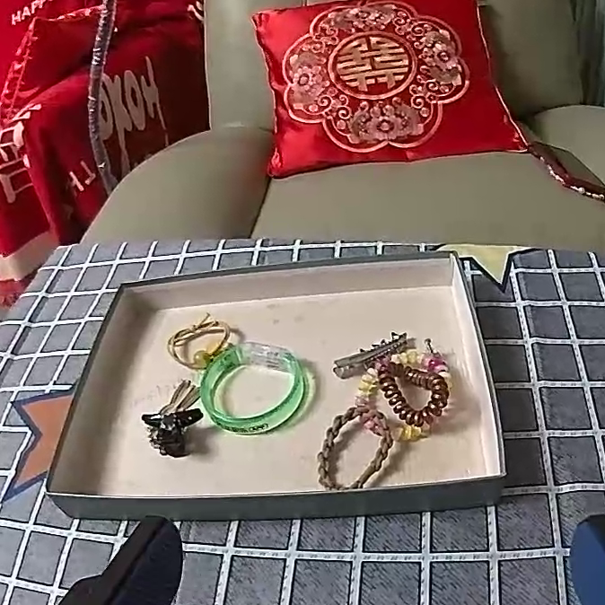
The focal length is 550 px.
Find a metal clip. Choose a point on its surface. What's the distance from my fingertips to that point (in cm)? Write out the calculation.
Where the fingertips would meet: at (377, 528), depth ≈ 12.9 cm
Metal clip: at (355, 364), depth ≈ 39.3 cm
Ahead = object depth - fingertip depth = 39.3 - 12.9 = 26.4 cm
Right of the fingertips ≈ -1.4 cm
Down from the fingertips ≈ -4.4 cm
Distance = √(ahead² + right² + down²) = √(26.4² + (-1.4)² + (-4.4)²) = 26.8 cm
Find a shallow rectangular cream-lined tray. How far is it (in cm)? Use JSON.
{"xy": [325, 311], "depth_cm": 44.4}
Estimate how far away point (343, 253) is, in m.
0.501
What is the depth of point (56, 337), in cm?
46.0
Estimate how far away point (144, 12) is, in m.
1.107
